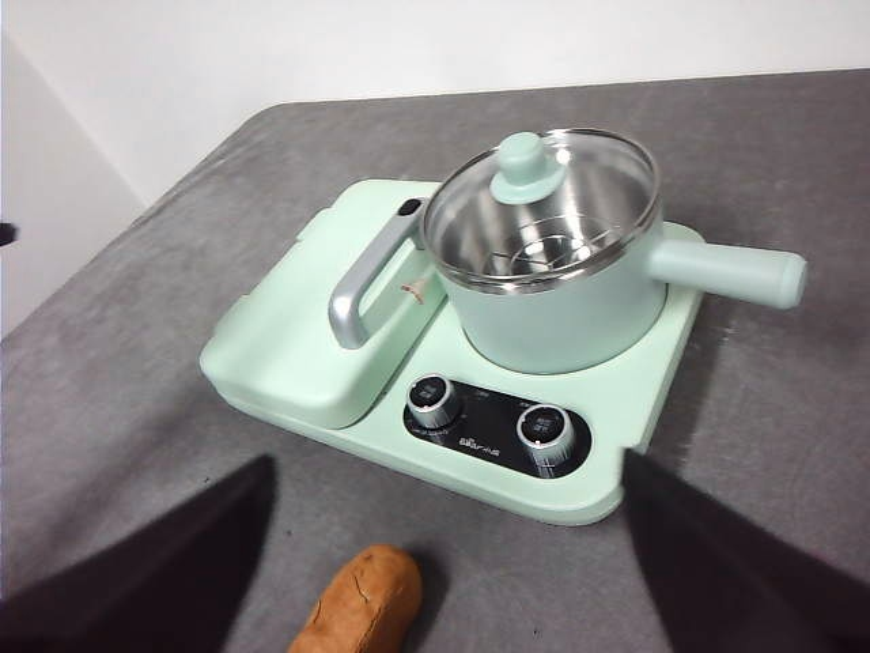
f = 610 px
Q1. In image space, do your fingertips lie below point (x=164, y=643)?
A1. nope

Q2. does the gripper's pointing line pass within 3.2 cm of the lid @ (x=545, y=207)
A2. nope

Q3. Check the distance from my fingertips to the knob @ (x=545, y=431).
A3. 25.2 cm

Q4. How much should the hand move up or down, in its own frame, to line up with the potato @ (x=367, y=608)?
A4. down 20.8 cm

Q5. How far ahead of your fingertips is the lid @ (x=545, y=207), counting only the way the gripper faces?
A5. 29.7 cm

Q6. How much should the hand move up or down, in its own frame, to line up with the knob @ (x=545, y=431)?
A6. down 12.0 cm

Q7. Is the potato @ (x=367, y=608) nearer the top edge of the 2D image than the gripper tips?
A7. nope

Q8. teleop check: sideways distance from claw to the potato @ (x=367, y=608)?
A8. left 4.5 cm

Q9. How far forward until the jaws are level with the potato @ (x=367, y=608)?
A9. 16.6 cm

